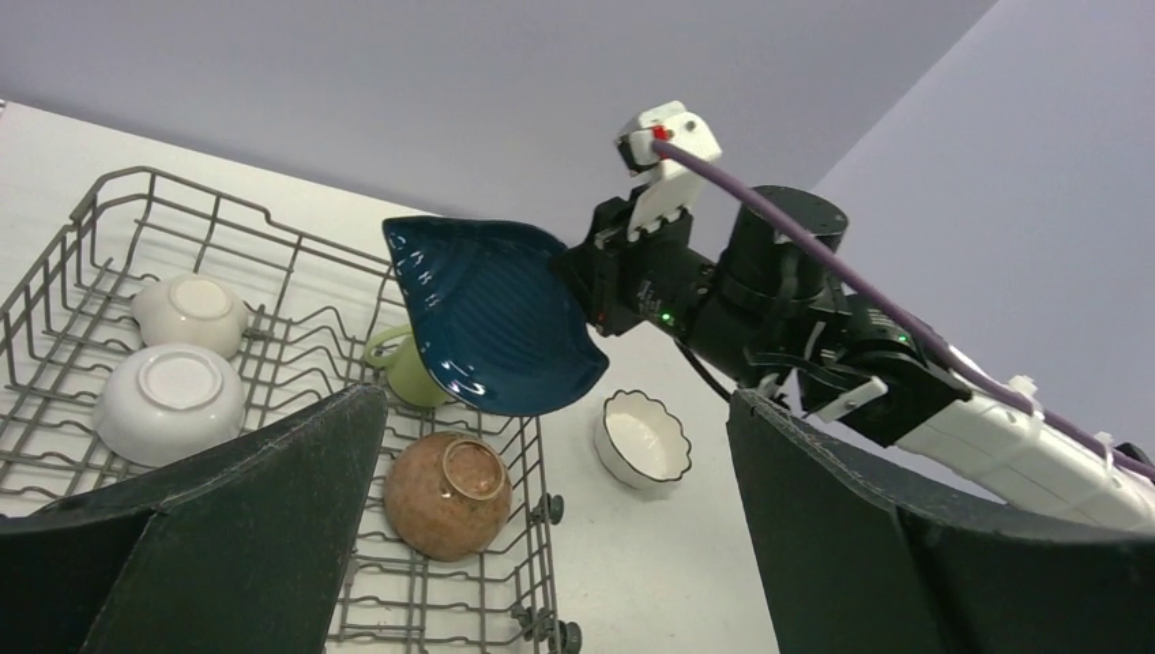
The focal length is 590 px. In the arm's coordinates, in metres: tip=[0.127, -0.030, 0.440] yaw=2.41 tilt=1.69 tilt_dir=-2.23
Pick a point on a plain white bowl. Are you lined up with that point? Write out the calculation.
Plain white bowl: at (170, 405)
Where the gripper would land if lowered vertically: below the picture
Error right in the picture ≈ -0.150 m
Error up in the picture ≈ 0.200 m
Picture right, in the arm's axes = (cos(yaw), sin(yaw)) = (cos(2.41), sin(2.41)) = (-0.744, 0.668)
Picture up, in the arm's axes = (-sin(yaw), cos(yaw)) = (-0.668, -0.744)
Move = error right · picture right + error up · picture up = -0.150 · (-0.744, 0.668) + 0.200 · (-0.668, -0.744) = (-0.022, -0.249) m
Goal = tip + move = (0.127, -0.030) + (-0.022, -0.249) = (0.105, -0.279) m
Distance to move = √((-0.022)² + (-0.249)²) = 0.250 m
Lined up (within 0.02 m)? 0.250 ≥ 0.02, so no
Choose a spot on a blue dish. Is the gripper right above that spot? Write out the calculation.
Blue dish: at (511, 354)
Where the gripper would land if lowered vertically: below the picture
Error right in the picture ≈ 0.077 m
Error up in the picture ≈ 0.256 m
Picture right, in the arm's axes = (cos(yaw), sin(yaw)) = (cos(2.41), sin(2.41)) = (-0.744, 0.668)
Picture up, in the arm's axes = (-sin(yaw), cos(yaw)) = (-0.668, -0.744)
Move = error right · picture right + error up · picture up = 0.077 · (-0.744, 0.668) + 0.256 · (-0.668, -0.744) = (-0.228, -0.139) m
Goal = tip + move = (0.127, -0.030) + (-0.228, -0.139) = (-0.101, -0.169) m
Distance to move = √((-0.228)² + (-0.139)²) = 0.267 m
Lined up (within 0.02 m)? 0.267 ≥ 0.02, so no
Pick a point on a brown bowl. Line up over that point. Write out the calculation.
Brown bowl: at (447, 480)
Where the gripper would land if lowered vertically: below the picture
Error right in the picture ≈ 0.082 m
Error up in the picture ≈ 0.208 m
Picture right, in the arm's axes = (cos(yaw), sin(yaw)) = (cos(2.41), sin(2.41)) = (-0.744, 0.668)
Picture up, in the arm's axes = (-sin(yaw), cos(yaw)) = (-0.668, -0.744)
Move = error right · picture right + error up · picture up = 0.082 · (-0.744, 0.668) + 0.208 · (-0.668, -0.744) = (-0.200, -0.100) m
Goal = tip + move = (0.127, -0.030) + (-0.200, -0.100) = (-0.073, -0.130) m
Distance to move = √((-0.200)² + (-0.100)²) = 0.224 m
Already lined up (within 0.02 m)? 0.224 ≥ 0.02, so no
